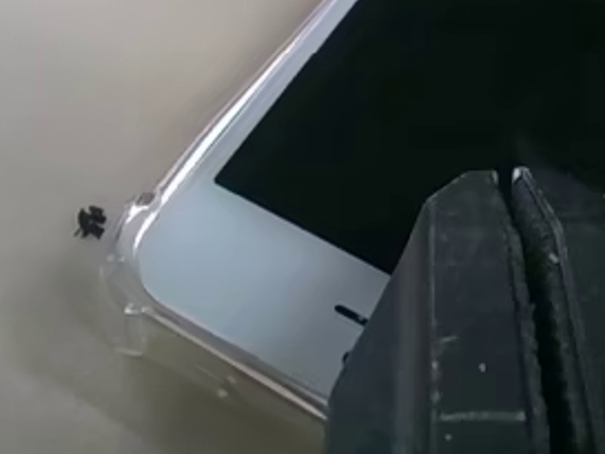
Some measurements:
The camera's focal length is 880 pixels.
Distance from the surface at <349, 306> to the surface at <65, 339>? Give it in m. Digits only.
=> 0.030
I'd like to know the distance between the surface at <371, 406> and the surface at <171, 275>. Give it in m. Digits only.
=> 0.037
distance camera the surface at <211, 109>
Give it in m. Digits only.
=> 0.114
